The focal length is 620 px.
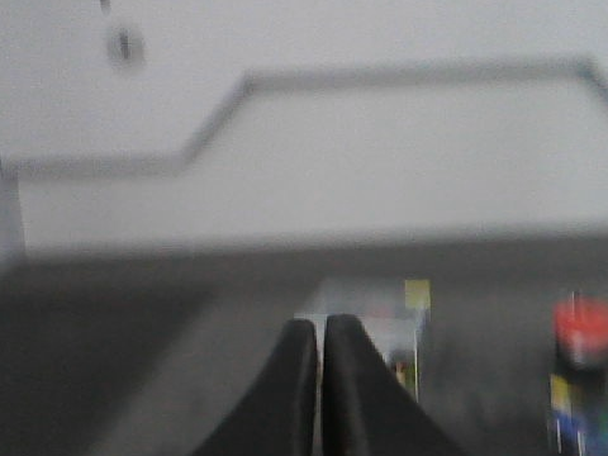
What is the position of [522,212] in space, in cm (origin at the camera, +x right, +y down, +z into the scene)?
(34.2, -2.5, 97.4)

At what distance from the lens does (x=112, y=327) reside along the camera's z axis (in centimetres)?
64.8

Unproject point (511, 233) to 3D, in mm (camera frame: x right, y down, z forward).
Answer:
(325, 9, 979)

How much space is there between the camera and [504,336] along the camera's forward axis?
1.860 ft

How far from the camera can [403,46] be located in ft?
2.938

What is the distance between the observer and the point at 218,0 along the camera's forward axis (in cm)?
87.5

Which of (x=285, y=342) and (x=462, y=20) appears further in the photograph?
(x=462, y=20)

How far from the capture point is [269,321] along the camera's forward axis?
0.642 metres

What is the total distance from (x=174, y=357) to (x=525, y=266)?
0.465 meters

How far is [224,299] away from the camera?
72.1cm

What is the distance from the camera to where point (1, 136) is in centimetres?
91.0

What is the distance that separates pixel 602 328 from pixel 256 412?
1.108 ft

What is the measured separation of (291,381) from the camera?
92 millimetres

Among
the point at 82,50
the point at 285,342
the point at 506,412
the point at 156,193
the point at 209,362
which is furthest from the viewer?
the point at 156,193

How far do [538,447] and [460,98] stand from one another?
0.641 metres

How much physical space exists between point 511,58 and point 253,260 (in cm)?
47.5

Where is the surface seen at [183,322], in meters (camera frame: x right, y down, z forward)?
(-0.123, 0.096, 0.650)

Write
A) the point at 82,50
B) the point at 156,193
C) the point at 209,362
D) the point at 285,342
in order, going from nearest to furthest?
the point at 285,342 < the point at 209,362 < the point at 82,50 < the point at 156,193

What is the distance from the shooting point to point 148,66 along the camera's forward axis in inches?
35.19

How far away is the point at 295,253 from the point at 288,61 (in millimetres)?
281

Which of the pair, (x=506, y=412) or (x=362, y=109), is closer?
(x=506, y=412)

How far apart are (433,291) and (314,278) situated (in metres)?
0.155

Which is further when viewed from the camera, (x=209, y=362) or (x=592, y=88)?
(x=592, y=88)
